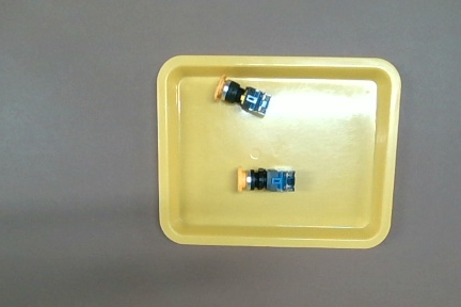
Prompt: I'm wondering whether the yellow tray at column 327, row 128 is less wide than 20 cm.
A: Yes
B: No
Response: B

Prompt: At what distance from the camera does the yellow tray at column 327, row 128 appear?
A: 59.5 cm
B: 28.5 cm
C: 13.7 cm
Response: A

